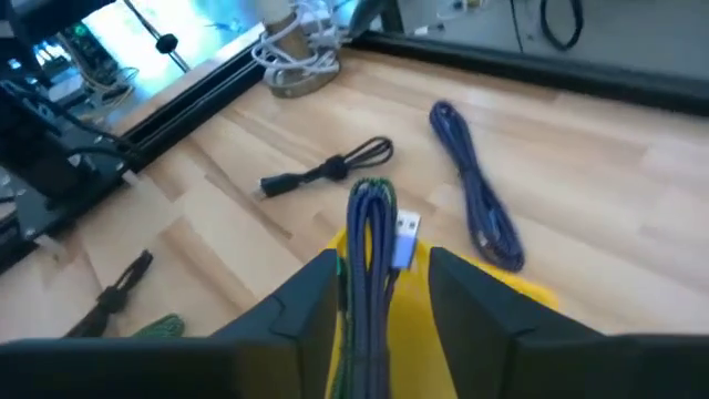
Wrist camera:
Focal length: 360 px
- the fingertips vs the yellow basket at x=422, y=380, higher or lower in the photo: higher
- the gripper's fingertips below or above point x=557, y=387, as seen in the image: above
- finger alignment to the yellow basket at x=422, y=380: 27 mm to the right, 103 mm down
